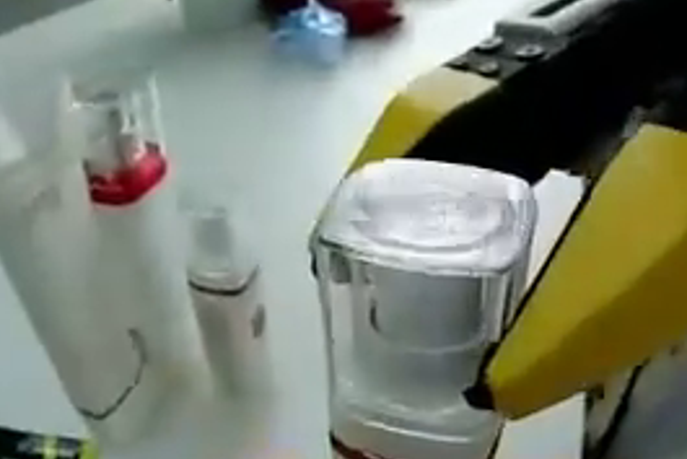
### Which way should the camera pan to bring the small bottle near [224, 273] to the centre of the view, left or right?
Left

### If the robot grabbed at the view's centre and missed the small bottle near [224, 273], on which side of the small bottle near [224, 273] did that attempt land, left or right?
Right

